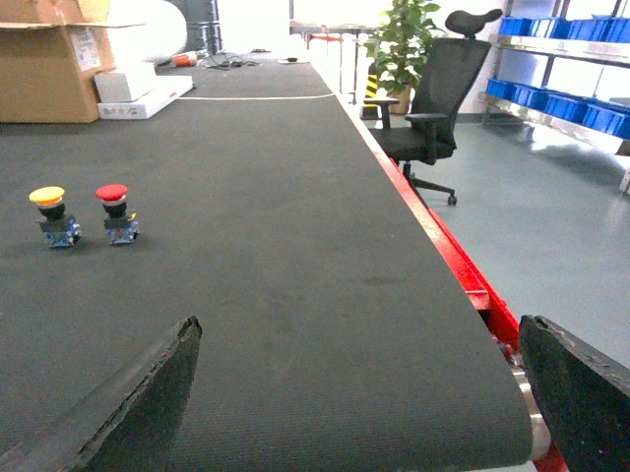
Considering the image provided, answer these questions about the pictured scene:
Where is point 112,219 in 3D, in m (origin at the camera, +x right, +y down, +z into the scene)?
(-0.282, -0.034, 0.530)

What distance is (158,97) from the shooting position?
1.241 m

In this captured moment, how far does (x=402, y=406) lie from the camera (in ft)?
1.126

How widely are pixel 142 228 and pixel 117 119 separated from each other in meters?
0.724

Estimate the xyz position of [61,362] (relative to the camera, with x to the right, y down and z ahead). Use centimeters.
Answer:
(-24.5, 11.0, 37.0)

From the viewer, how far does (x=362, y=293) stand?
0.466 m

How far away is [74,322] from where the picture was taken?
41.6 centimetres

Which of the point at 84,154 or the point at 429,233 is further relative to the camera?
the point at 84,154

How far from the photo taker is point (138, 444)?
0.073 metres

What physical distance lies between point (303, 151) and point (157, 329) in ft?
2.028

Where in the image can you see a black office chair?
[434, 109]

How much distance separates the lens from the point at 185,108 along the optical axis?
128.5cm

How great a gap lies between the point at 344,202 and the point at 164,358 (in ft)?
2.051

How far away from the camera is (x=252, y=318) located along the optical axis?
42.6cm

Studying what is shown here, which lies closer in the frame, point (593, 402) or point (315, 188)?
point (593, 402)

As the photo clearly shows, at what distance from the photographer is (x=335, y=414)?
0.335m

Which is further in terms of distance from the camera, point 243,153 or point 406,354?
point 243,153

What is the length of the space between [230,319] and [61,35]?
100.5cm
